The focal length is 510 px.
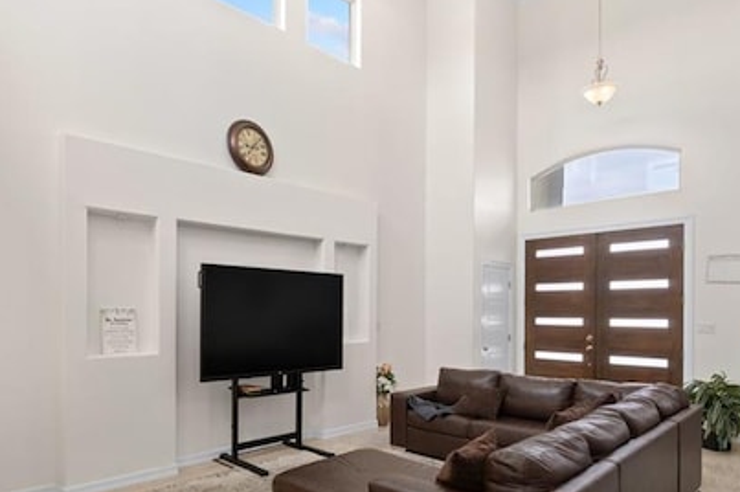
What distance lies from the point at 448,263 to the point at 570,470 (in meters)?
4.96

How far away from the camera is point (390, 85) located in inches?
281

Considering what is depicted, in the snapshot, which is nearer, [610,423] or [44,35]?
[610,423]

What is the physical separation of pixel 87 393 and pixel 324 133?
150 inches

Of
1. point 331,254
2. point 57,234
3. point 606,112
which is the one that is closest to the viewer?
point 57,234

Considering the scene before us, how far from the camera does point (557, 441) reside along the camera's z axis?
249 cm

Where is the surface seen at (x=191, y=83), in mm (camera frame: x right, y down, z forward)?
(-1689, -1505, 4772)

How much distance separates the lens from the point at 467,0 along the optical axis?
296 inches

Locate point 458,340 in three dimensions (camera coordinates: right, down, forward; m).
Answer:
(1.13, 1.29, 7.00)

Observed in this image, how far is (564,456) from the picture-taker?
7.82 ft

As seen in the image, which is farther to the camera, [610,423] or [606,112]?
[606,112]

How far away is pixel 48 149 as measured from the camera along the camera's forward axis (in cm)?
374

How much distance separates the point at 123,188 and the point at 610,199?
600 cm

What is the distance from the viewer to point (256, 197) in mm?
5007

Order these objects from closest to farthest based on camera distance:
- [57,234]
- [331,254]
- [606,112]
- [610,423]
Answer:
[610,423] < [57,234] < [331,254] < [606,112]

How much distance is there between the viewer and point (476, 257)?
23.1 feet

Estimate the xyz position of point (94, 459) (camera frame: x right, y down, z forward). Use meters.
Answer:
(-2.14, 1.67, 3.57)

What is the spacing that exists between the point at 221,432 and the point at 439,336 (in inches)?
138

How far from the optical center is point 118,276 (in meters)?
4.02

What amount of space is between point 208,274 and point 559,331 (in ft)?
16.9

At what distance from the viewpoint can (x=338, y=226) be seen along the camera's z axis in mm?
5864

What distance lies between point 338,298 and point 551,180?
13.4ft
